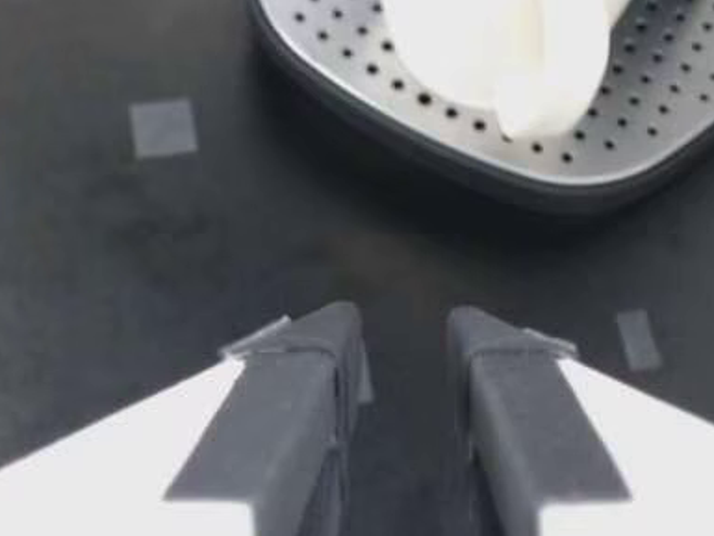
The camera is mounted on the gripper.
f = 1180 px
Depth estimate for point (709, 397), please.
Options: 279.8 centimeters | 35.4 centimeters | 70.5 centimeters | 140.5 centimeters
35.4 centimeters
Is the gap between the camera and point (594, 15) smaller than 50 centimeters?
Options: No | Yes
Yes
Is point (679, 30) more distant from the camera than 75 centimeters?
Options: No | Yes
No
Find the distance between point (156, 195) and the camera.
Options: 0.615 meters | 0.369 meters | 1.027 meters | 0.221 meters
0.369 meters
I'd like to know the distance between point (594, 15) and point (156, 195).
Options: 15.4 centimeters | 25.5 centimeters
15.4 centimeters
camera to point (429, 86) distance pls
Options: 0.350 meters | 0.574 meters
0.350 meters
